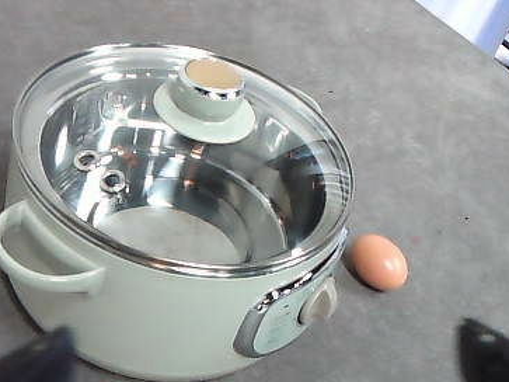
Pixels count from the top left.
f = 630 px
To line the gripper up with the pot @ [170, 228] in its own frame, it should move 83 mm left and 130 mm down.
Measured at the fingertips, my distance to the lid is 434 mm.
